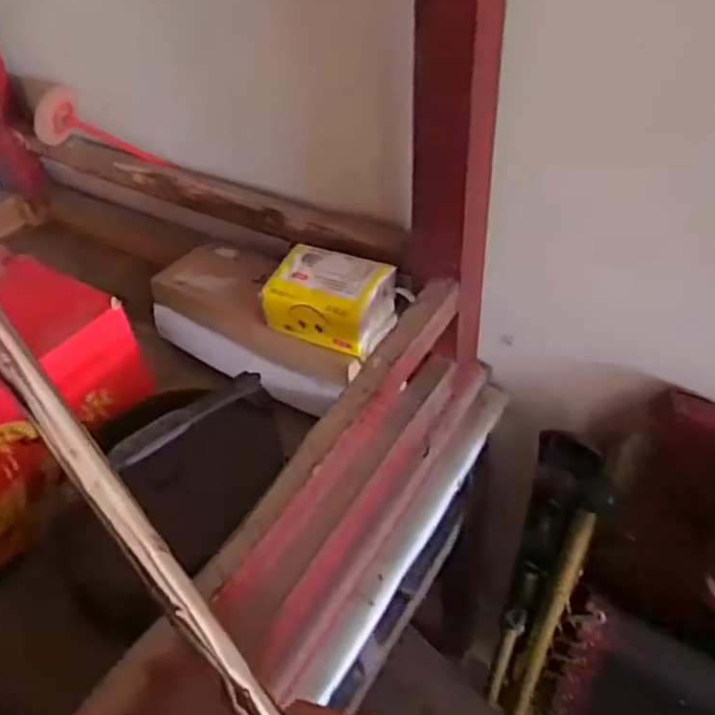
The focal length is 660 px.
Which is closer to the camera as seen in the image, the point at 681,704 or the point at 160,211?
the point at 681,704

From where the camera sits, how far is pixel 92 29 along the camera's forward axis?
0.908 m

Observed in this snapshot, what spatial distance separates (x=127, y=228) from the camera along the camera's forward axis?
1.033m

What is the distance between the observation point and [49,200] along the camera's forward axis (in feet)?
3.755

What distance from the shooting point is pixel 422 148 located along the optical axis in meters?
0.589

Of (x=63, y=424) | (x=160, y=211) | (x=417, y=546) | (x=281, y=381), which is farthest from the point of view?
(x=160, y=211)

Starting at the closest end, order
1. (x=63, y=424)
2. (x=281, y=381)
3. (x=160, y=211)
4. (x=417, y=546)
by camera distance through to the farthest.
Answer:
(x=63, y=424)
(x=417, y=546)
(x=281, y=381)
(x=160, y=211)

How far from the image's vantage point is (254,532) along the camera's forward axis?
52.0 cm

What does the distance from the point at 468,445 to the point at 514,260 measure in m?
0.239

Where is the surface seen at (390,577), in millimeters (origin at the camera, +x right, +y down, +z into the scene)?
(32, 223, 700)

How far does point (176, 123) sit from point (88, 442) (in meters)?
0.687

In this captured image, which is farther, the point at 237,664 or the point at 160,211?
the point at 160,211

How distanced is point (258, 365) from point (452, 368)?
0.785ft

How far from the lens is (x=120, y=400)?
27.84 inches

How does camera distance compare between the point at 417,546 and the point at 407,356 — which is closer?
the point at 407,356

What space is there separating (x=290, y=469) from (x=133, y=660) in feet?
0.556

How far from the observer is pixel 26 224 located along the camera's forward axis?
3.821 ft

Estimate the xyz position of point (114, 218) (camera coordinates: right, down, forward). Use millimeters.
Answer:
(-396, -227, 1041)

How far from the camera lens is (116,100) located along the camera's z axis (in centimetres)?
95.1

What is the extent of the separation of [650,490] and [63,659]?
2.175 feet

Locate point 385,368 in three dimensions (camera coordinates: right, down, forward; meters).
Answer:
(0.025, 0.008, 0.611)

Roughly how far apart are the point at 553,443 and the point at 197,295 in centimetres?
47.6

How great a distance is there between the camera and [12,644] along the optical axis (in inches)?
26.27
